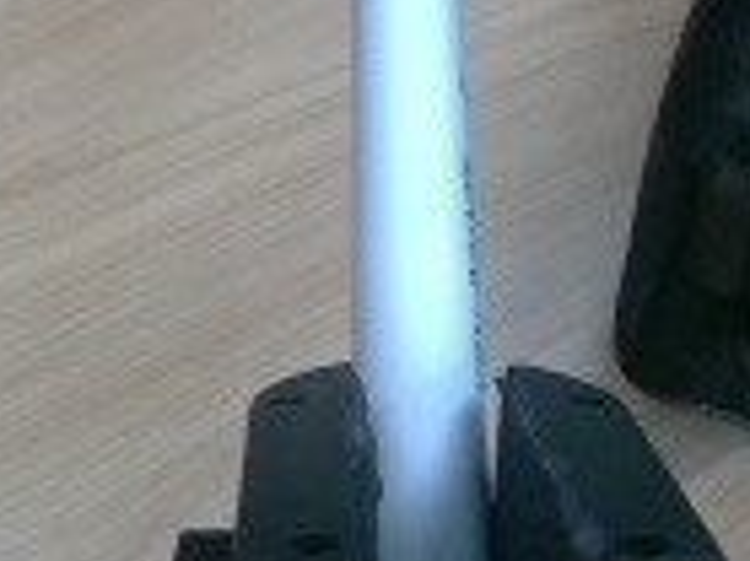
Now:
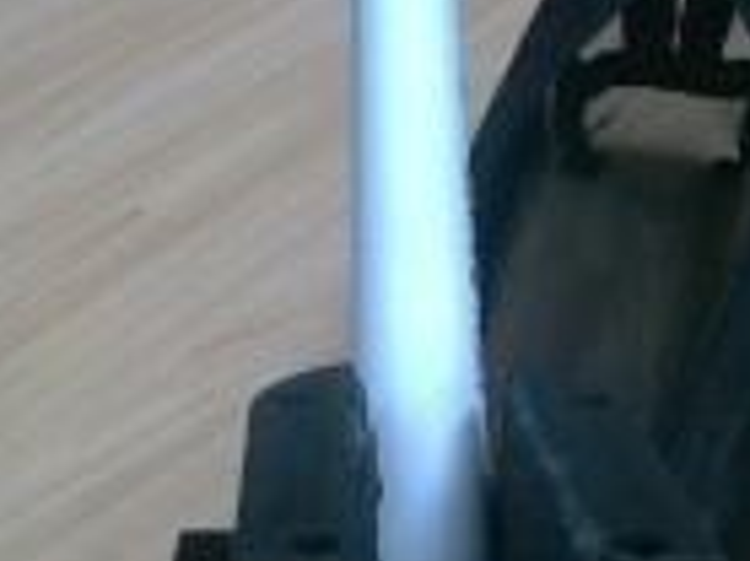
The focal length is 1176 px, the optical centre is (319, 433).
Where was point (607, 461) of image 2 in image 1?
on the gripper
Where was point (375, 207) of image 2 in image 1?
moved
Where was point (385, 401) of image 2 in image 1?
moved
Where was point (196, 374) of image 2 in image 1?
hidden
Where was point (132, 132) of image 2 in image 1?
out of view
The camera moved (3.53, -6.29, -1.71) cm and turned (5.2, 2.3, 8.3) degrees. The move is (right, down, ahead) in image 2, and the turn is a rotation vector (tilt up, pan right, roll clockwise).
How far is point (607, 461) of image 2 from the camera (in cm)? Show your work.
Match in image 1: it moves with the camera, so can't triangulate
Depth by eye ≈ 8.8 cm
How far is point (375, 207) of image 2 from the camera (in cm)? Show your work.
Match in image 1: it moved, so can't triangulate
Depth by eye ≈ 11.6 cm
